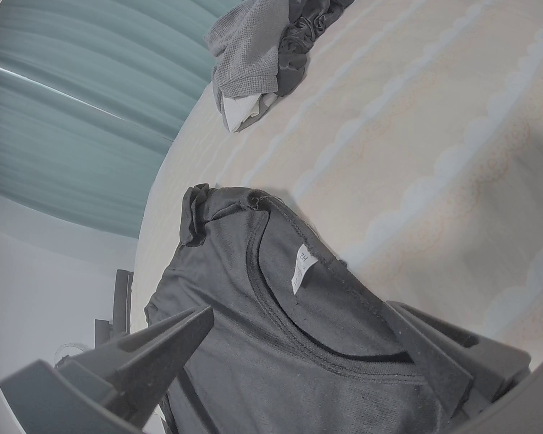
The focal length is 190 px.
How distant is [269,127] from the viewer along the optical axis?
0.23m

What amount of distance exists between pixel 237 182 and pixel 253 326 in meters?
0.17

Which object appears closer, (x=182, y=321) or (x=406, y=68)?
(x=182, y=321)

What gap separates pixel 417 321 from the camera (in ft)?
0.19

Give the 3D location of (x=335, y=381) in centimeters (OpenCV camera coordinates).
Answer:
(3.7, 10.5, 8.9)

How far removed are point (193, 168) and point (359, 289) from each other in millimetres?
458

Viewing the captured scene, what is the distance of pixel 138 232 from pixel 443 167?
285.6 centimetres

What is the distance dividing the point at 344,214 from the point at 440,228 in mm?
61

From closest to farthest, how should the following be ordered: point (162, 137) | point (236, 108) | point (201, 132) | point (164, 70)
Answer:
point (236, 108), point (201, 132), point (164, 70), point (162, 137)

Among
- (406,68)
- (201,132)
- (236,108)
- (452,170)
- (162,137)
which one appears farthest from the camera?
(162,137)

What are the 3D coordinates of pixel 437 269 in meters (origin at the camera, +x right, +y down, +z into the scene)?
(0.083, 0.027, 0.070)

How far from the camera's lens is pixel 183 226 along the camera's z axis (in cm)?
26.2

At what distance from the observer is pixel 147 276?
60.1cm

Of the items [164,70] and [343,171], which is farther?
[164,70]

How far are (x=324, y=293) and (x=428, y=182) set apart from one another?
0.10m

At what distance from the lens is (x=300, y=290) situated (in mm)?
129

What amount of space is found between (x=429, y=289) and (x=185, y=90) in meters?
1.65

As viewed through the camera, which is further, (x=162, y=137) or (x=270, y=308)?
(x=162, y=137)

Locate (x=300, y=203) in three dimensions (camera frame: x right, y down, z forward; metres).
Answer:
(0.024, -0.011, 0.153)

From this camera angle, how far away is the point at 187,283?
261mm

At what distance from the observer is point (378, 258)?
0.314ft

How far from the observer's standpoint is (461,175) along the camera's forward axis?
0.07m

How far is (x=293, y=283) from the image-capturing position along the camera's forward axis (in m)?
0.14
